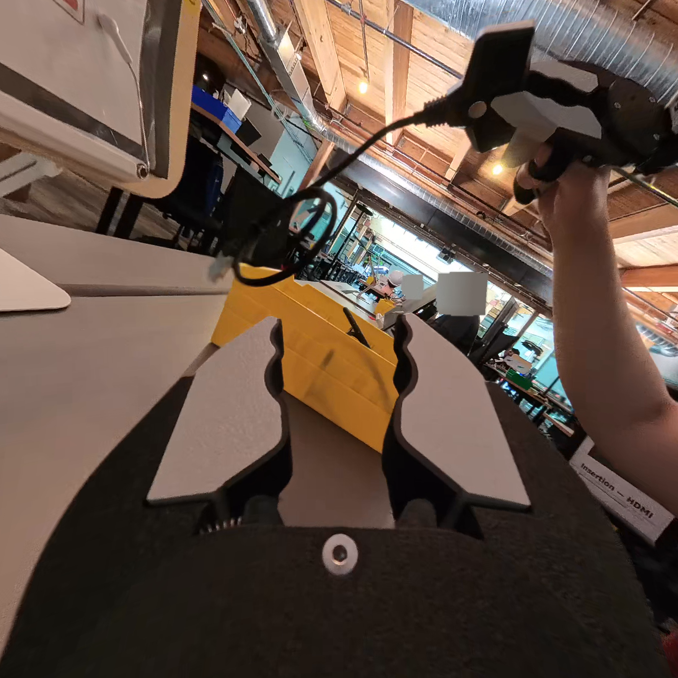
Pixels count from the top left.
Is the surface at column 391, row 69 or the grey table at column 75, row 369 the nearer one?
the grey table at column 75, row 369
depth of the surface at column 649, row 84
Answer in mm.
1755 millimeters
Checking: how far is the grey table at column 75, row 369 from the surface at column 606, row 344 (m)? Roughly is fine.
0.49 meters
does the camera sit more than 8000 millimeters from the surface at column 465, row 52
no
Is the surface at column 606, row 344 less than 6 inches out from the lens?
no
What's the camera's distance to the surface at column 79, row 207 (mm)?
2909 millimeters
